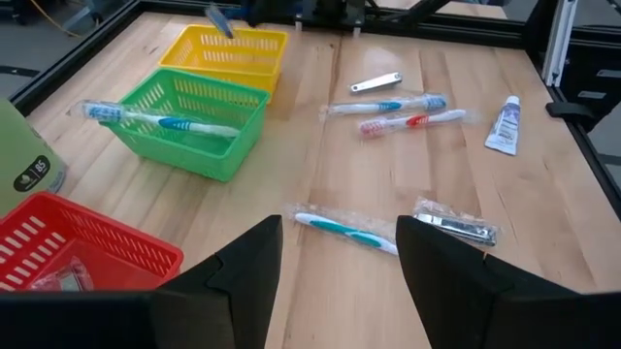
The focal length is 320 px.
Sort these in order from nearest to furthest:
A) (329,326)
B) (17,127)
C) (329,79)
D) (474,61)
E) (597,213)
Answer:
(329,326)
(17,127)
(597,213)
(329,79)
(474,61)

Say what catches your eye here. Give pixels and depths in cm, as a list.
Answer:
- nail clipper (456,226): 31.4 cm

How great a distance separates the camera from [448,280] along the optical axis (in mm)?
73

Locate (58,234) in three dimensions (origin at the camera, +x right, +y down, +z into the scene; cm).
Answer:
(-23.2, 5.2, 28.3)

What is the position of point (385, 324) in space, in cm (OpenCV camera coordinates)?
(6.1, 12.4, 26.2)

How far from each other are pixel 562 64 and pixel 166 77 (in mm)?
588

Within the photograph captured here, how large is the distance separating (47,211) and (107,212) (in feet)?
0.182

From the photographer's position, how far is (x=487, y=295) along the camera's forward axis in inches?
2.33

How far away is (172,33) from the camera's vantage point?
0.559 m

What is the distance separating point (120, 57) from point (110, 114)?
0.254 m

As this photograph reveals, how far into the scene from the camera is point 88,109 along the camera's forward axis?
0.308m

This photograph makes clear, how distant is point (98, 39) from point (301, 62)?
33.8 centimetres

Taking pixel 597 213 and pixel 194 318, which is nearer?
pixel 194 318

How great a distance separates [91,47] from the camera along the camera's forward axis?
0.504 m

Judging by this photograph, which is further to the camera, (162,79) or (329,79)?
(329,79)

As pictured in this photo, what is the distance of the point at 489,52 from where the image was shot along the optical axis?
55.1cm

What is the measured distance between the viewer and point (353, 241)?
31.0 cm

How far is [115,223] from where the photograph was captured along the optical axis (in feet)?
0.815
